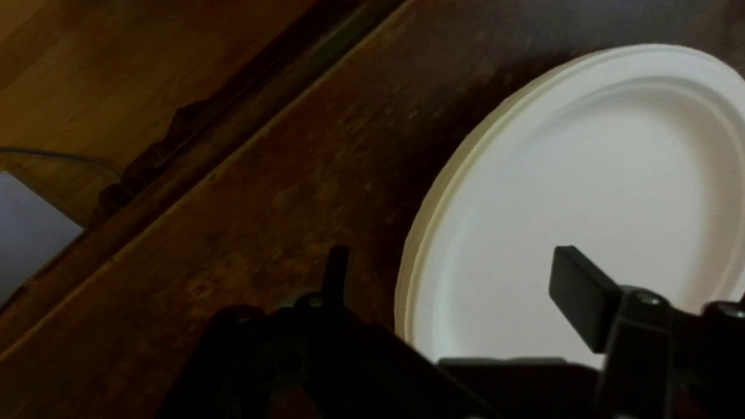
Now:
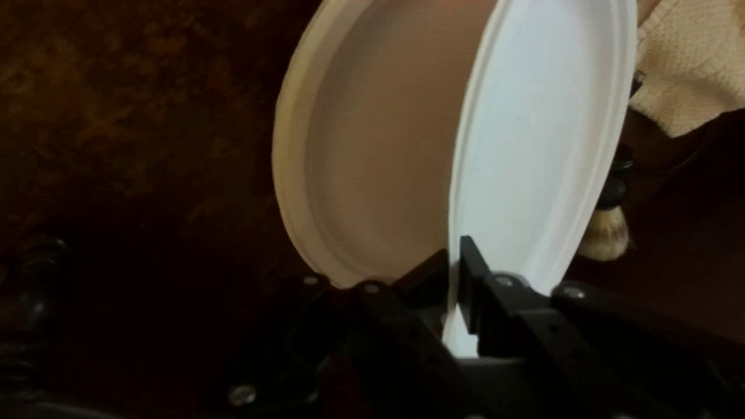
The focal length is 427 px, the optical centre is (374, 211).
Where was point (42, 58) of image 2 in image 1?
[220, 271]
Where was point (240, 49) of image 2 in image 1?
[379, 243]
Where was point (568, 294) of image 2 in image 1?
on the gripper
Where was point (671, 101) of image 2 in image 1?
out of view
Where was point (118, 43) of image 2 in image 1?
[280, 251]
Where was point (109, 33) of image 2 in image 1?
[275, 245]
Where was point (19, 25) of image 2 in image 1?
[208, 249]
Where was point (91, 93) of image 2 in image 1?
[254, 293]
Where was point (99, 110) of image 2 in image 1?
[259, 305]
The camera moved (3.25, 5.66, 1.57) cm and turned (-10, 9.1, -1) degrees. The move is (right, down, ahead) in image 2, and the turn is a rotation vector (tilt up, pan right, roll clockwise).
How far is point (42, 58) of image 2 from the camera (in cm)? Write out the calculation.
In image 1: (220, 271)
Lens distortion: small
Without the rotation = (220, 271) rotated by (10, -9.1, 1) degrees = (139, 194)
Shift in y = 194 - 58 = 136 px
Pixels from centre = 194 - 211 = -17 px
Depth = (focal length × move down - pixels from centre × move ahead) / shift = (427 × 5.66 - (-17) × 1.57) / 136 = (2416.82 - (-26.69)) / 136 = 2443.51 / 136 = 18.0 cm
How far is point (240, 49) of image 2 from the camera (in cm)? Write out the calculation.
In image 1: (379, 243)
Lens distortion: small
Without the rotation = (379, 243) rotated by (10, -9.1, 1) degrees = (311, 168)
Shift in y = 168 - 49 = 119 px
Pixels from centre = 168 - 211 = -43 px
Depth = (focal length × move down - pixels from centre × move ahead) / shift = (427 × 5.66 - (-43) × 1.57) / 119 = (2416.82 - (-67.51)) / 119 = 2484.33 / 119 = 20.9 cm
